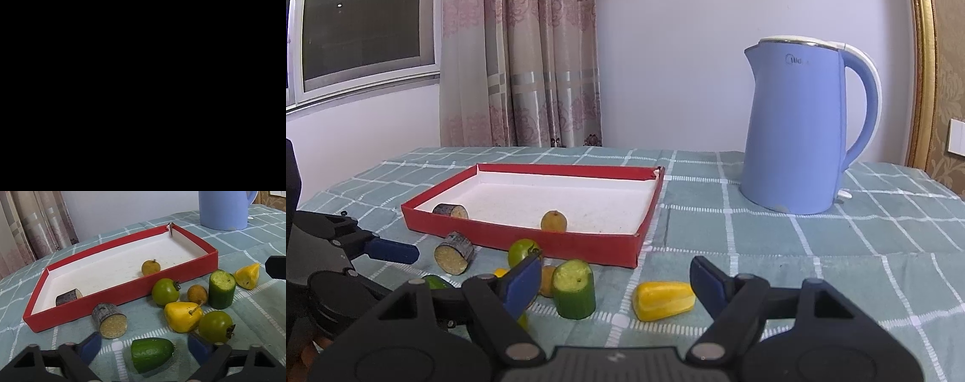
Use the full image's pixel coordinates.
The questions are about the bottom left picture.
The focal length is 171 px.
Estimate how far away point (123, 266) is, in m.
0.326
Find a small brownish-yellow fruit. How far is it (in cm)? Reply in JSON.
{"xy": [151, 267], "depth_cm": 26.0}
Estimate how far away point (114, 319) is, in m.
0.182
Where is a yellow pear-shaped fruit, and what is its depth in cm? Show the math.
Location: (182, 316)
Edge pixels: (183, 301), (183, 333)
Size in the image = 333 - 301 = 32 px
True size: about 3.5 cm
Depth = focal length * true size / size in the image = 171 * 3.5 / 32 = 18.7 cm
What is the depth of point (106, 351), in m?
0.183
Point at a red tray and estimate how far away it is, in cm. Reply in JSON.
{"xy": [123, 290], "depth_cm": 22.3}
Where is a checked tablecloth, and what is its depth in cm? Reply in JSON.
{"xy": [271, 324], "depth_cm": 15.6}
